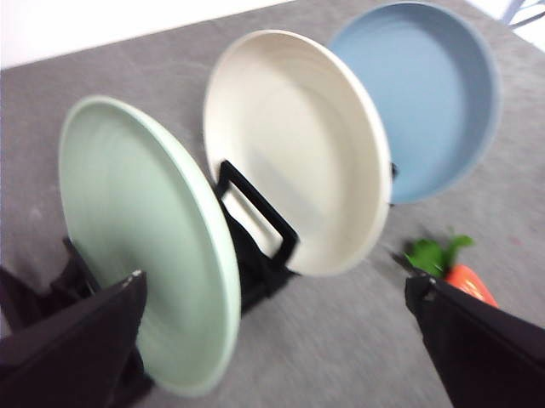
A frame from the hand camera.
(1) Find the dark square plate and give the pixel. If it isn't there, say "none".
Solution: none
